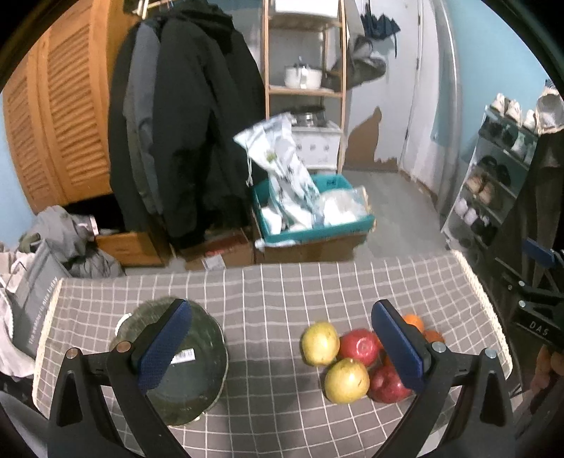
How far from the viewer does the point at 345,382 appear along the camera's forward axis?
0.239 m

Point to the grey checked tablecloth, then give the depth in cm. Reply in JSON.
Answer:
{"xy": [267, 299], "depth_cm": 40.0}

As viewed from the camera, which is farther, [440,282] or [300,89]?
[300,89]

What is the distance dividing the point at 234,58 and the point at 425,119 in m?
1.588

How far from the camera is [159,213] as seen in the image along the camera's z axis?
0.602 meters

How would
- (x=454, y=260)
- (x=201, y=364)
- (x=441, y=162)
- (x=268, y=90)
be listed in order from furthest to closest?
1. (x=441, y=162)
2. (x=268, y=90)
3. (x=454, y=260)
4. (x=201, y=364)

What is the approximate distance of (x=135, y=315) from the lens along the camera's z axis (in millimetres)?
332

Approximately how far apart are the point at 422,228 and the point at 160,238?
58.75 inches

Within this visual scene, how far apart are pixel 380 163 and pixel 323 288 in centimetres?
171.8

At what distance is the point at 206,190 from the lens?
685 millimetres

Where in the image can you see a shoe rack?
(494, 183)

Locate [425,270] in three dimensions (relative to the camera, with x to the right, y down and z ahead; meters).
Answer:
(0.363, 0.083, 0.451)

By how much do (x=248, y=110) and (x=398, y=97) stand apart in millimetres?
1474

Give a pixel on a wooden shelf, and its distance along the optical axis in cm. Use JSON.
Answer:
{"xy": [302, 92], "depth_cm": 65.1}

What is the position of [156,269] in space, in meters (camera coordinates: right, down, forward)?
(-0.584, 0.152, 0.895)

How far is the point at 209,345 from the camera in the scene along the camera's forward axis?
32.9cm

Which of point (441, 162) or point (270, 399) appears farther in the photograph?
point (441, 162)

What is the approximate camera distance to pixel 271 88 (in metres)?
0.650

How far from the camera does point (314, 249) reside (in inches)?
25.79

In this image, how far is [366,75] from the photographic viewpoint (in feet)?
2.094

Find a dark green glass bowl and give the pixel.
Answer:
(192, 384)
